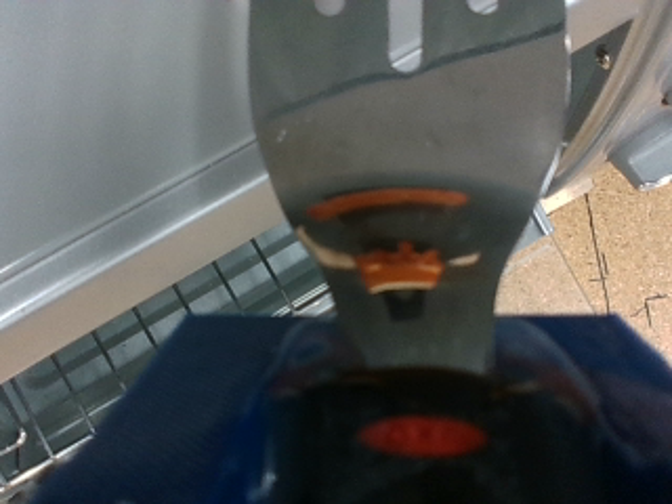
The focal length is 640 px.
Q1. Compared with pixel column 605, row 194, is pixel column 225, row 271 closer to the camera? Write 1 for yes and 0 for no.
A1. 1

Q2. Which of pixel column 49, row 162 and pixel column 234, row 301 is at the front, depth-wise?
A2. Pixel column 49, row 162

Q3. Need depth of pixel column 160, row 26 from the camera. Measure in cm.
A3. 15.3 centimetres

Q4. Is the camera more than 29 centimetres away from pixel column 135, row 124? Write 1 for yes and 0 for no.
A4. 0

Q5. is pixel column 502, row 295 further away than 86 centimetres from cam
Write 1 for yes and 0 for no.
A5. 0

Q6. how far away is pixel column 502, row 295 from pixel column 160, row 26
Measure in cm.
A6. 29.3 centimetres

